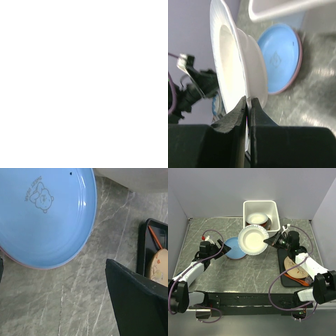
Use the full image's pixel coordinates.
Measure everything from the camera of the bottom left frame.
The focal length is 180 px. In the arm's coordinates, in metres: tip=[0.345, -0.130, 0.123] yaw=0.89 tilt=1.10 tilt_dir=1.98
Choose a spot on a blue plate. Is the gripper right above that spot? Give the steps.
Blue plate: at (37, 199)
Where the gripper would land: (11, 257)
Error right in the picture ≈ 0.045 m
Error up in the picture ≈ 0.079 m
Picture right, in the arm's axes = (cos(yaw), sin(yaw)) = (cos(0.89), sin(0.89)) = (0.629, 0.777)
Picture up, in the arm's axes = (-sin(yaw), cos(yaw)) = (-0.777, 0.629)
Move = error right × picture right + error up × picture up = 0.045 × (0.629, 0.777) + 0.079 × (-0.777, 0.629) = (-0.033, 0.085) m
Target = tip + move = (0.345, -0.130) + (-0.033, 0.085) = (0.312, -0.045) m
Length of the move = √((-0.033)² + 0.085²) = 0.091 m
Lined up (within 0.02 m)? 0.091 ≥ 0.02, so no
